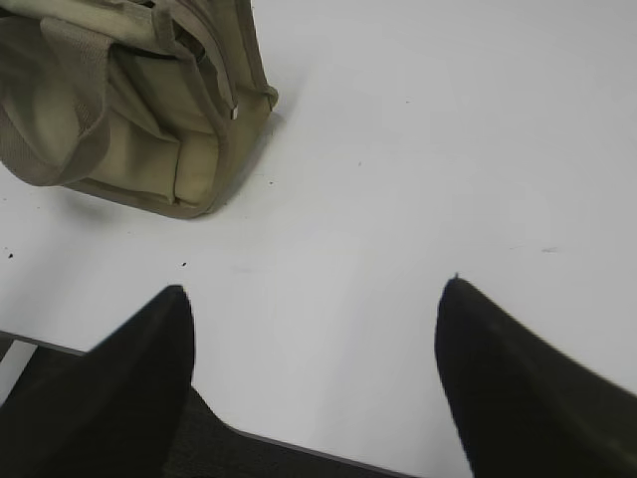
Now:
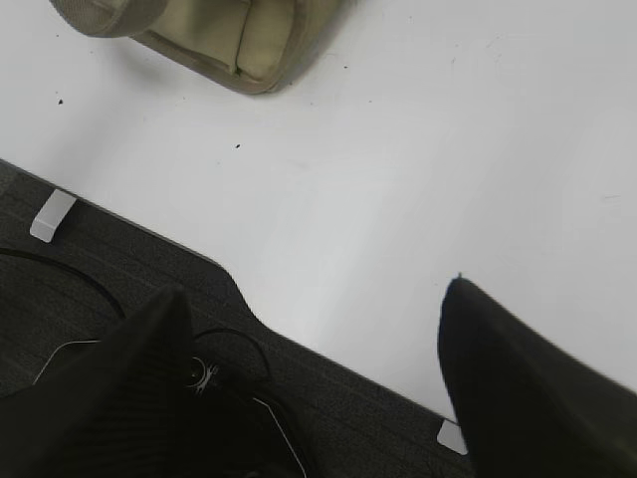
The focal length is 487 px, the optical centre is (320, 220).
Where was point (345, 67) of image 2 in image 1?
[271, 183]
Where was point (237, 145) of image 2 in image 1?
[183, 264]
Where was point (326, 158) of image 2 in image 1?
[266, 260]
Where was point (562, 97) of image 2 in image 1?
[454, 178]
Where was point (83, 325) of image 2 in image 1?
out of view
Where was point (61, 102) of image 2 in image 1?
[11, 255]
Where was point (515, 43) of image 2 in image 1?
[406, 143]
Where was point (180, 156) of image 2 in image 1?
[130, 283]
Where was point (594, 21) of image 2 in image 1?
[464, 118]
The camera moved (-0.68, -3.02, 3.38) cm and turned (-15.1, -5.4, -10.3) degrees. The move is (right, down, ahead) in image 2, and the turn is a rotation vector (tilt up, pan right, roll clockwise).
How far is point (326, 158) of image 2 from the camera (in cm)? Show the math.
Same point in image 1: (266, 260)
Lens distortion: small
With the camera's turn undone = (266, 260) rotated by (15.1, 5.4, 10.3) degrees = (317, 125)
Disparity in y = 125 - 158 = -33 px
Pixels from centre = 125 - 220 = -95 px
Depth = (focal length · move down - pixels from centre · move ahead) / disparity = (487 · (-3.02) - (-95) · 3.38) / (-33) = (-1470.74 - (-321.1)) / (-33) = -1149.64 / (-33) = 34.8 cm
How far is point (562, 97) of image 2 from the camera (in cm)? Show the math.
Same point in image 1: (454, 178)
Lens distortion: small
With the camera's turn undone = (454, 178) rotated by (15.1, 5.4, 10.3) degrees = (532, 72)
Disparity in x = 532 - 562 = -30 px
Pixels from centre = 532 - 320 = 212 px
Depth = (focal length · move right - pixels from centre · move ahead) / disparity = (487 · (-0.68) - 212 · 3.38) / (-30) = (-331.16 - 716.56) / (-30) = -1047.72 / (-30) = 34.9 cm
